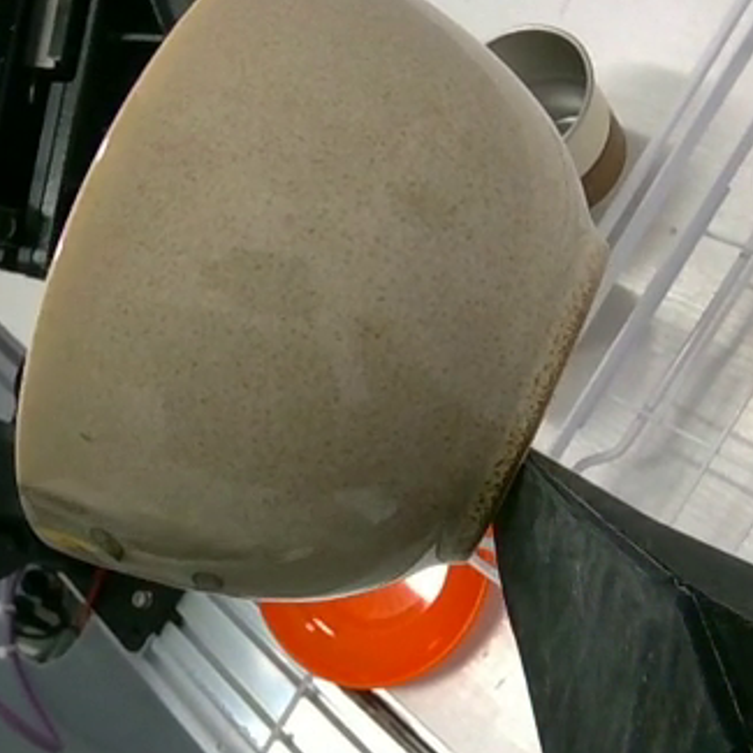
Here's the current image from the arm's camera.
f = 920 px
Input: What's the beige bowl at [327, 265]'s width?
Output: Approximately 6.8cm.
Input: Estimate how far from the lens the orange-red plate at [369, 640] is.
Output: Approximately 48.9cm.
